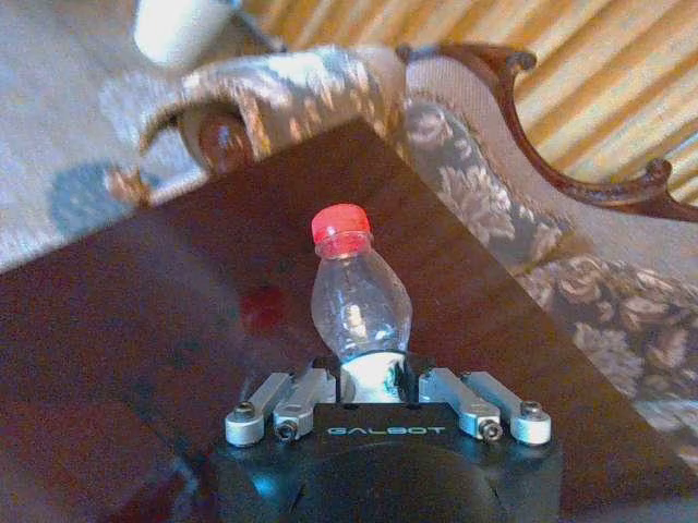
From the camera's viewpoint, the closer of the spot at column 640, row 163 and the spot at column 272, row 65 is the spot at column 272, row 65.
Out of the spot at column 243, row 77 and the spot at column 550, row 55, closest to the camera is the spot at column 243, row 77.
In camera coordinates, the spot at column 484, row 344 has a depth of 0.38 metres.
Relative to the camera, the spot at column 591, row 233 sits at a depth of 1.47 metres.
